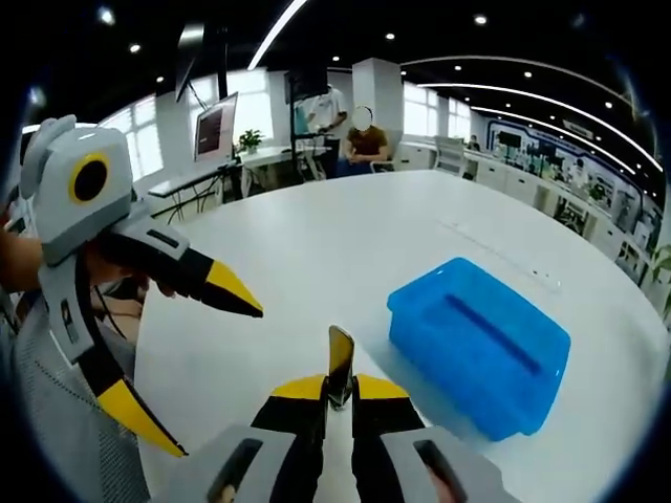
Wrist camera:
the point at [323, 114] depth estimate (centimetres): 193.8
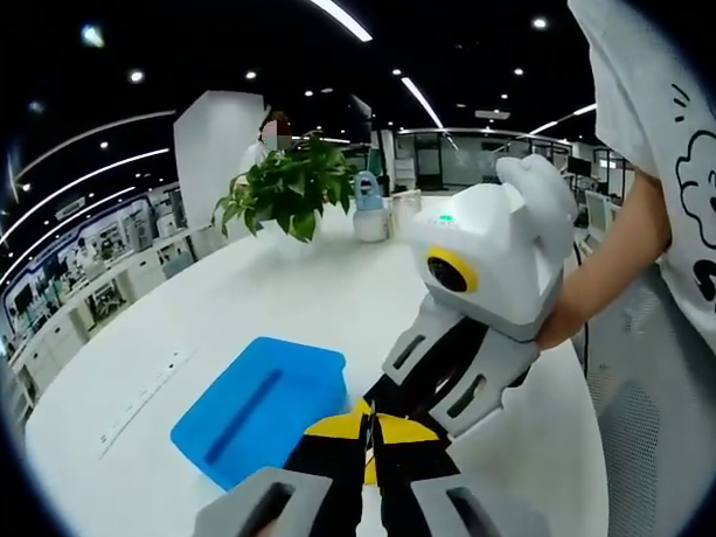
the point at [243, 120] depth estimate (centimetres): 258.4
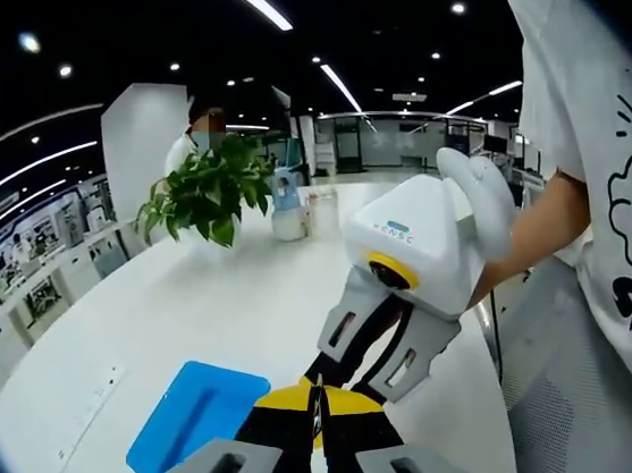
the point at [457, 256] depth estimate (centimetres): 8.3
